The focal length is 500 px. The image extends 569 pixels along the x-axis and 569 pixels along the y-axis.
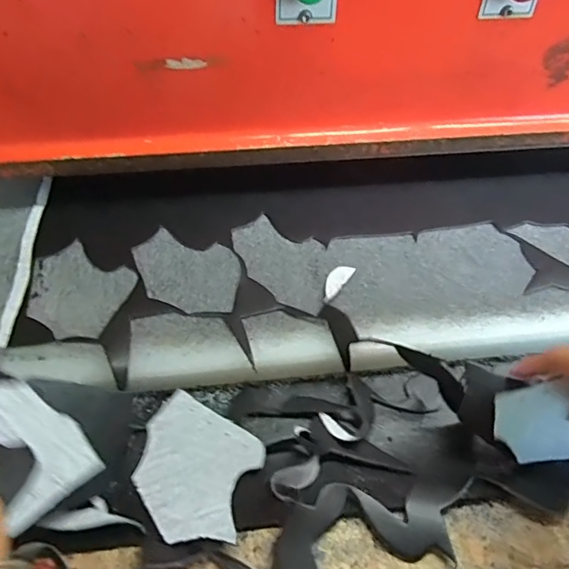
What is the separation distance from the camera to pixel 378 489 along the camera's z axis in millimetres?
394

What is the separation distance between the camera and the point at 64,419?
1.269ft

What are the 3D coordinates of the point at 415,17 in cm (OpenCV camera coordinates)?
(13.6, -27.7, 51.8)

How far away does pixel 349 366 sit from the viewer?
477mm

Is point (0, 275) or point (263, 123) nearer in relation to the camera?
point (0, 275)

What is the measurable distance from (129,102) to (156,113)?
0.029 metres

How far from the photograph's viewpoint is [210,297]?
507 millimetres

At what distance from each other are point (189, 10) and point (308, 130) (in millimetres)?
178

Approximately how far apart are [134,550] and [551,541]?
30.9 cm

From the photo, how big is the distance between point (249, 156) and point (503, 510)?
43.6 cm

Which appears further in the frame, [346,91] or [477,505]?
[346,91]

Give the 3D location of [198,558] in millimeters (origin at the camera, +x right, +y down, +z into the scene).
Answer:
(-61, 196, 356)

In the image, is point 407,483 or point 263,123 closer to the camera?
point 407,483

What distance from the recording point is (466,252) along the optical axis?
560 millimetres

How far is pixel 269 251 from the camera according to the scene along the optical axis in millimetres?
552

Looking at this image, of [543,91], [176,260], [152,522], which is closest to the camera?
[152,522]

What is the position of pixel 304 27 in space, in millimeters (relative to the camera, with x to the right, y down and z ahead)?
(20, -261, 506)

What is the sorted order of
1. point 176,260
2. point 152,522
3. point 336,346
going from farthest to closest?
point 176,260 > point 336,346 > point 152,522

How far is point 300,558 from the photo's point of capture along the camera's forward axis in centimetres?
36.2

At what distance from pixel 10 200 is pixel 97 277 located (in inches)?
6.82

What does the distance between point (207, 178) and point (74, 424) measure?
1.099ft

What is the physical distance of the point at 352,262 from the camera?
546 millimetres

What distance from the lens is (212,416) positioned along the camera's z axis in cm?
44.3
